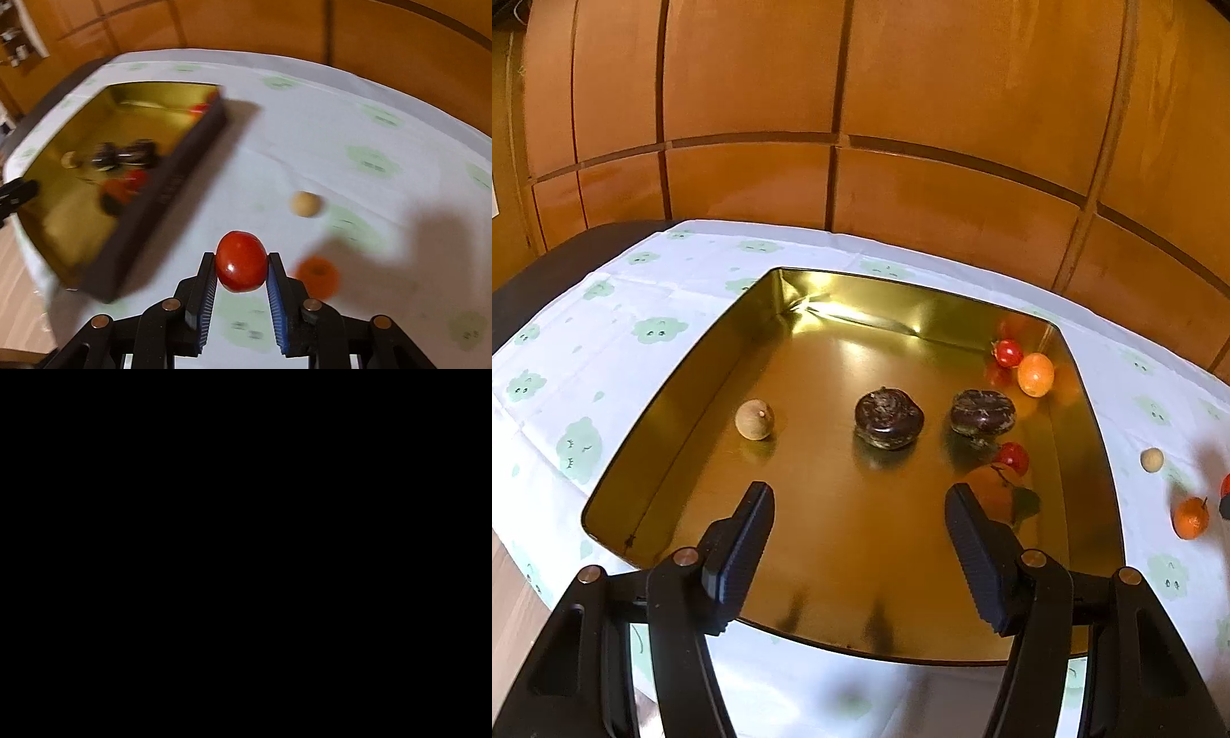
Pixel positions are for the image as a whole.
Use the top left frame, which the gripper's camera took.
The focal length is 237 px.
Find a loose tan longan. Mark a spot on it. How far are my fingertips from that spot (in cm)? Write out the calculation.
Where the fingertips would meet: at (242, 261), depth ≈ 12.9 cm
Loose tan longan: at (305, 203), depth ≈ 20.7 cm
Forward = object depth − fingertip depth = 20.7 − 12.9 = 7.8 cm
Right of the fingertips ≈ 5.7 cm
Down from the fingertips ≈ -3.0 cm
Distance = √(forward² + right² + down²) = √(7.8² + 5.7² + (-3.0)²) = 10.1 cm
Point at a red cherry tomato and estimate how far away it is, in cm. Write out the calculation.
Position in the image: (241, 266)
Edge pixels: (241, 231), (241, 292)
Span in pixels = 292 − 231 = 61 px
Real span ≈ 3.0 cm
Distance = focal length × real span ÷ span in pixels = 237 × 3.0 ÷ 61 = 11.7 cm
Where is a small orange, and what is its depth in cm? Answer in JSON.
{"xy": [318, 276], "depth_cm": 15.7}
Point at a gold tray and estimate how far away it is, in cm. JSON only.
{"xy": [177, 174], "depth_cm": 23.7}
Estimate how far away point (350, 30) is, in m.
0.294
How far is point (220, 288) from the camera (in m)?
0.193
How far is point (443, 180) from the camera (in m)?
0.212
